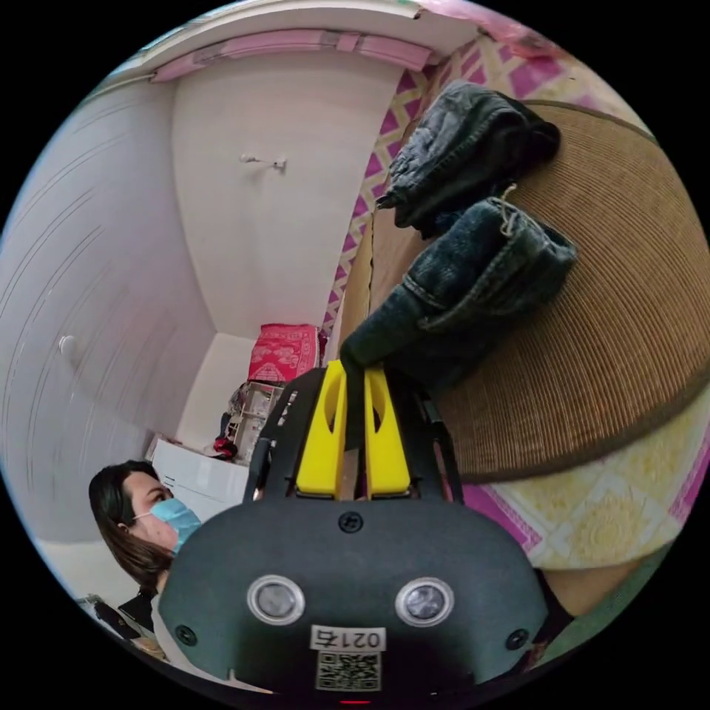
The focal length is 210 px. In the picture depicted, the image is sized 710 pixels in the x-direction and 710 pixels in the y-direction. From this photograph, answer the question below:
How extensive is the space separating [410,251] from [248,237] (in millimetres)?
2011

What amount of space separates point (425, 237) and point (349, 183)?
152.6 cm

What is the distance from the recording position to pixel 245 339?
3.305m

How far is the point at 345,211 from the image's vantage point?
162.0cm

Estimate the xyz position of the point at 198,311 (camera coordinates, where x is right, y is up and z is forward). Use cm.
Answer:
(-240.1, 74.0, 256.2)

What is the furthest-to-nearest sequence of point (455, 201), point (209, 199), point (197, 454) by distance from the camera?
point (197, 454), point (209, 199), point (455, 201)

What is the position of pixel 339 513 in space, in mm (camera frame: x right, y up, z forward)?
(-5, -39, 46)

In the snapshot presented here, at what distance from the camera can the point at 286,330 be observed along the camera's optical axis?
3.020m

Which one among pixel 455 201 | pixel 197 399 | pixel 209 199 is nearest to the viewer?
pixel 455 201

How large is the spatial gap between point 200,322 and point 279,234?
1.973 metres

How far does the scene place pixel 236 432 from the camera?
2554mm

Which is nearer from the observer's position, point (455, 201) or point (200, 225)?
point (455, 201)

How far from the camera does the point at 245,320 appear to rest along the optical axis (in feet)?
9.708

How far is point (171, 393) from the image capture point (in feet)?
7.348

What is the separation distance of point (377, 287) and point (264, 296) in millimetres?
2155

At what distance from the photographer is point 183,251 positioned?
1826mm

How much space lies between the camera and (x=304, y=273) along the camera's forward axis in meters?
2.254

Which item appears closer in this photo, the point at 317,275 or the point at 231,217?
the point at 231,217

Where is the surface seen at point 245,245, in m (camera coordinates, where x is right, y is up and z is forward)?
(-1.237, 1.251, 1.891)

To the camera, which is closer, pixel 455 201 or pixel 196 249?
pixel 455 201

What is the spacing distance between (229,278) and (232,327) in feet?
3.557

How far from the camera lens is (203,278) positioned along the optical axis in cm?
222.9

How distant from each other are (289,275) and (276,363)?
1.232m
